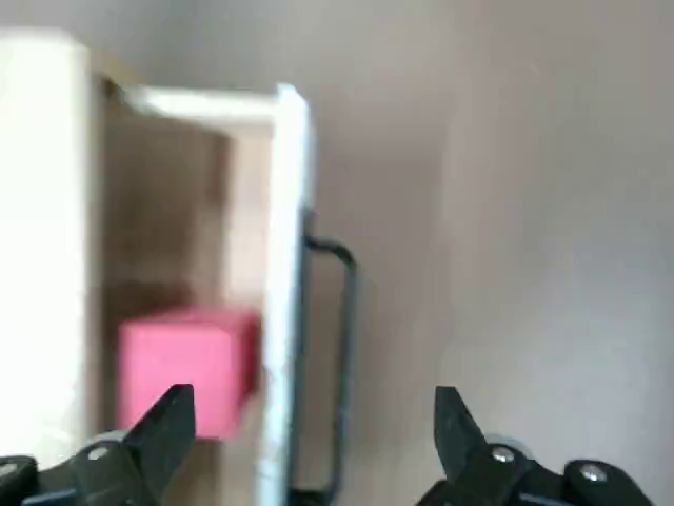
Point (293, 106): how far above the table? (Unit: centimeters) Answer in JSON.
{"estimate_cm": 16.0}

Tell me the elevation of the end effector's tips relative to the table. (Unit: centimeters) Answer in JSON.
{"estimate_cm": 24.5}

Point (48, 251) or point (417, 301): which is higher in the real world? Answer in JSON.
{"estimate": "point (48, 251)"}

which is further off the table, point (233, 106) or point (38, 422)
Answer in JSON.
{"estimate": "point (38, 422)"}

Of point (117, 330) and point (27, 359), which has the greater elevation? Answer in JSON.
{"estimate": "point (27, 359)"}

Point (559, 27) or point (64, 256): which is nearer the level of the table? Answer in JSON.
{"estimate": "point (559, 27)"}

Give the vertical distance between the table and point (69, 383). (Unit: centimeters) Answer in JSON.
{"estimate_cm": 20.7}

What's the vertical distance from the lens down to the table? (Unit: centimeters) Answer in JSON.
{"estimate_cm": 39.8}

